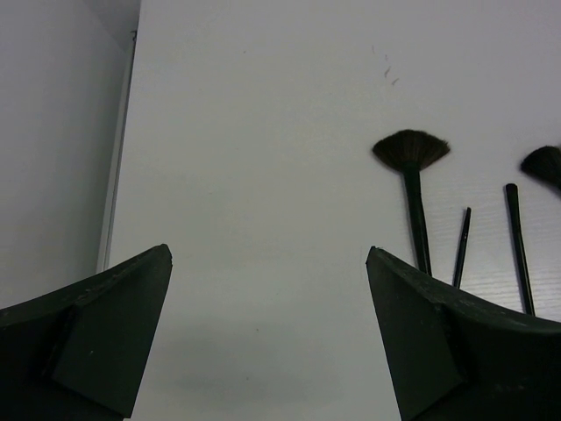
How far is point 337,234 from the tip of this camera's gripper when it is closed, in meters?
0.227

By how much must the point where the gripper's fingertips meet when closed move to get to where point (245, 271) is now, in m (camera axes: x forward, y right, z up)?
(0.224, -0.034, -0.047)

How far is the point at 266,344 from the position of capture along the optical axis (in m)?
0.347

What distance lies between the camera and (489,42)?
401 mm

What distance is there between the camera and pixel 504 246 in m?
0.332

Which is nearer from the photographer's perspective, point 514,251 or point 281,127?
point 514,251

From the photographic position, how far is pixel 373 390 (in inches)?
12.45

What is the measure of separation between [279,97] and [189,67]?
14.4cm

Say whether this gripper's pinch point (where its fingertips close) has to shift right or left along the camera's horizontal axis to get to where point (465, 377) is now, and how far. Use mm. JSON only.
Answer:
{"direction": "right", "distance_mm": 45}

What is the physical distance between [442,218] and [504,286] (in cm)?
8.4

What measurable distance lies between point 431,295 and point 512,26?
17.94 inches

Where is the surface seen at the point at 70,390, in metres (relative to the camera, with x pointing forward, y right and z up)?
(0.080, -0.050, -0.043)

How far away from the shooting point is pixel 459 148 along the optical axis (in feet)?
1.213

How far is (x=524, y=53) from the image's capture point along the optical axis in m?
0.389

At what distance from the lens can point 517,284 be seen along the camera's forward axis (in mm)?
320

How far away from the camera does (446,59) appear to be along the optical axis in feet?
1.329

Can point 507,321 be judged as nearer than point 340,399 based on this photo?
Yes

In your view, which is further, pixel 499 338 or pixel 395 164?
pixel 395 164

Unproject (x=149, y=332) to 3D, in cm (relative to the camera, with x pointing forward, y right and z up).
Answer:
(12.7, -5.0, -4.5)

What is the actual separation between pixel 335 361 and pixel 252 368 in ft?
0.271

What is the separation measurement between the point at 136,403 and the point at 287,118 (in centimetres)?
35.6

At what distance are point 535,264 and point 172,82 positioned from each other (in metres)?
0.480

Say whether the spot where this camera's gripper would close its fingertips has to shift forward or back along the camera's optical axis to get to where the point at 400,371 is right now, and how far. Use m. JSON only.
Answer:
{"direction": "back", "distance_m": 0.039}

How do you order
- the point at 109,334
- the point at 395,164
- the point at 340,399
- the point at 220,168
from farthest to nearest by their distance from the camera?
1. the point at 220,168
2. the point at 395,164
3. the point at 340,399
4. the point at 109,334

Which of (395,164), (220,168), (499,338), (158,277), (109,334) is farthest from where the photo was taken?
(220,168)

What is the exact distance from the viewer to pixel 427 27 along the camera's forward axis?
0.424m

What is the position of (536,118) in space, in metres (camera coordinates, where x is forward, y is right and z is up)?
(0.364, 0.270, 0.099)
